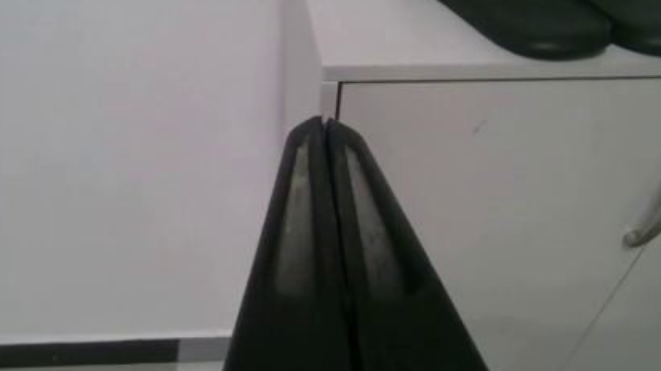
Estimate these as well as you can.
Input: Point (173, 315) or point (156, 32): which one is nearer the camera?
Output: point (156, 32)
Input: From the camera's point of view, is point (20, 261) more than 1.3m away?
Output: no
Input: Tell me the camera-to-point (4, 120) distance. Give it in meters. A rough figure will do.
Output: 0.56m
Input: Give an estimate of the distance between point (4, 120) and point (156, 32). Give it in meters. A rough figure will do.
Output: 0.21m
